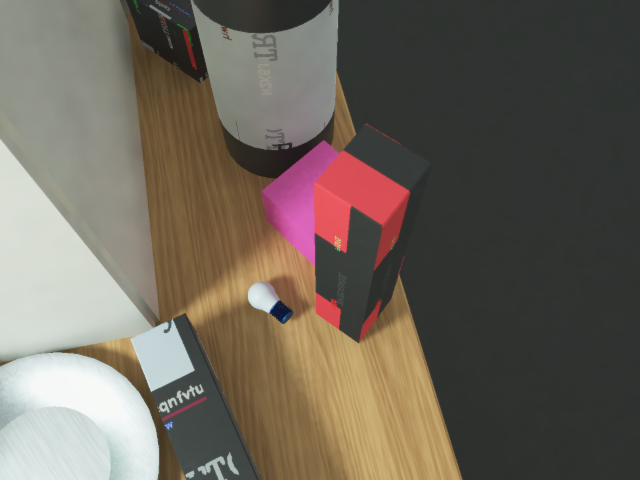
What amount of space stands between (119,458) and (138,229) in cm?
14.6

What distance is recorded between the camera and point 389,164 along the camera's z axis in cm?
27.9

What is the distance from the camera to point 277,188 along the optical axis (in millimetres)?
430

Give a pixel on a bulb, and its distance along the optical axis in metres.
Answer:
(269,301), 0.424 metres

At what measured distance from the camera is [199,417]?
0.364 meters

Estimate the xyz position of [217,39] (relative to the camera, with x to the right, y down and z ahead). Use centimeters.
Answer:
(-5.9, -11.5, 36.0)

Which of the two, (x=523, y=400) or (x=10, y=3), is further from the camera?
(x=523, y=400)

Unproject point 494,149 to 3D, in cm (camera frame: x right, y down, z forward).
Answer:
(34.4, -17.8, 123.7)

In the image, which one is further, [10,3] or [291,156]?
[291,156]

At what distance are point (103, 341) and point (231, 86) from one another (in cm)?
19.2

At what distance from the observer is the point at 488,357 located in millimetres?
1061

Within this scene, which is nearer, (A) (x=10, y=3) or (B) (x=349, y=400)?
(A) (x=10, y=3)

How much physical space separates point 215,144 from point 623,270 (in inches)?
35.43

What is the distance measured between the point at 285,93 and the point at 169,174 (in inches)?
5.47

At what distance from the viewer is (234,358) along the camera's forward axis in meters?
0.424

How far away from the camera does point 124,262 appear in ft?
1.185

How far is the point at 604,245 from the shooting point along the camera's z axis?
114.9 cm

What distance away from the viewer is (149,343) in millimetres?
382
